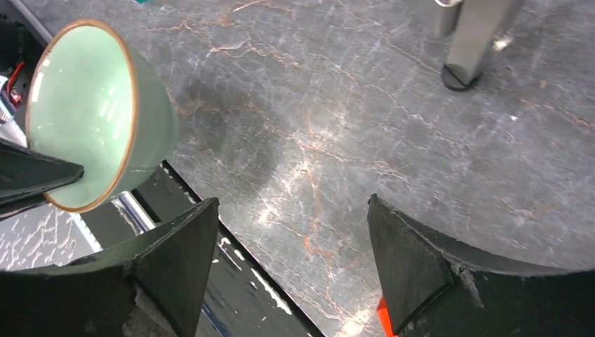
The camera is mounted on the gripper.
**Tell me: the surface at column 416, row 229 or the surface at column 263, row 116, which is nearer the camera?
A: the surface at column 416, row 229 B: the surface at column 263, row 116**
A

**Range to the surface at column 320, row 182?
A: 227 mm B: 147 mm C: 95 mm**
A

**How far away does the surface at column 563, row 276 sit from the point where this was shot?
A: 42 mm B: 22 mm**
A

